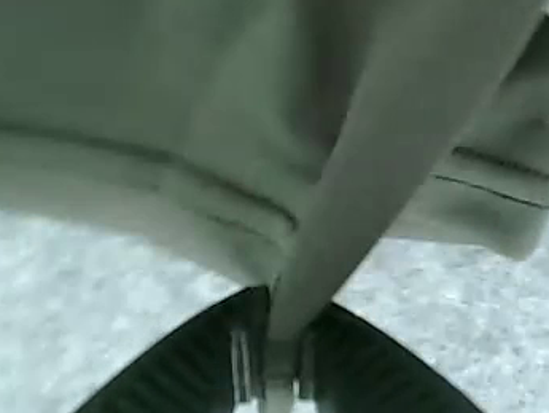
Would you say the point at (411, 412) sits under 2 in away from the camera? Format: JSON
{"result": false}
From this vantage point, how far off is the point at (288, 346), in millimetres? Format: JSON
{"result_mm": 128}
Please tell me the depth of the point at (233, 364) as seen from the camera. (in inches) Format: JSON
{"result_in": 4.6}
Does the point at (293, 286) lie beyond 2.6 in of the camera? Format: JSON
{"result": true}
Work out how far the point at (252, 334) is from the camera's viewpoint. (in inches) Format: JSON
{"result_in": 4.9}
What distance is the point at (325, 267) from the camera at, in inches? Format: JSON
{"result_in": 5.3}
